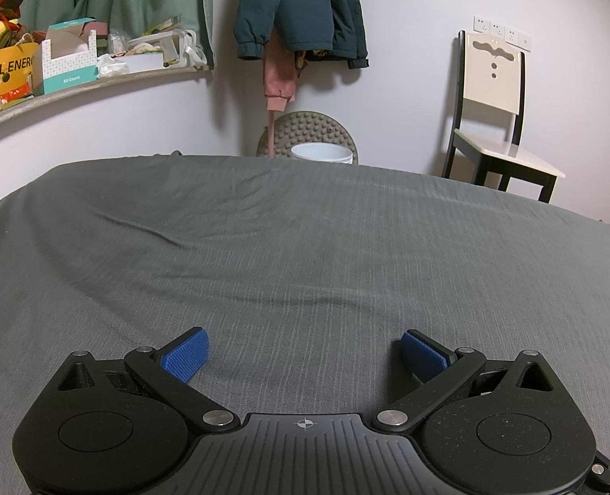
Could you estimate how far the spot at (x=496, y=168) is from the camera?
Approx. 90.5 cm.
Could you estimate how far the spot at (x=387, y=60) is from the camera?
Approx. 111.8 cm.
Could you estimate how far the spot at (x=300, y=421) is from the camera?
Approx. 6.1 cm.
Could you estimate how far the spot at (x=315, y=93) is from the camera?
Approx. 130.0 cm.
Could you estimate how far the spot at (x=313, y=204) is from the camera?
Approx. 26.4 cm.
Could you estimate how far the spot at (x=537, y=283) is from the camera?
Approx. 19.0 cm.
